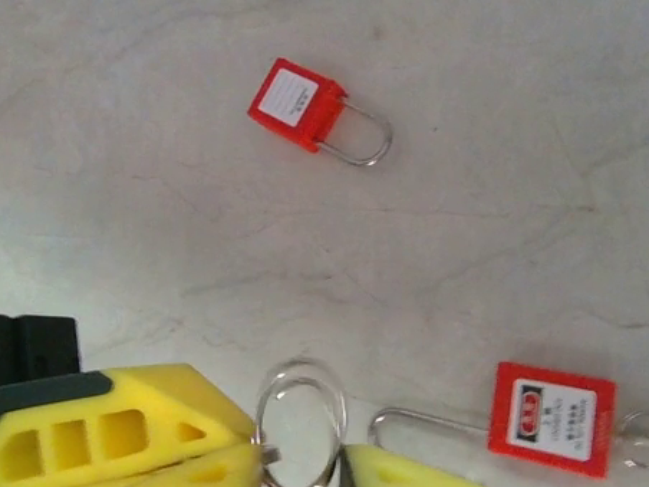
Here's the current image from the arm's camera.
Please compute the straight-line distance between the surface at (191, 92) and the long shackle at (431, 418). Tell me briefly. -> About 258 mm, straight-line.
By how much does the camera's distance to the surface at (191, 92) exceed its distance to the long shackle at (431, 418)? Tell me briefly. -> Just about 111 mm.
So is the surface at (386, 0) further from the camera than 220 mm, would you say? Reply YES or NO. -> YES
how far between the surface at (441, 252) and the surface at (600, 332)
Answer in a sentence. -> That's roughly 79 mm.
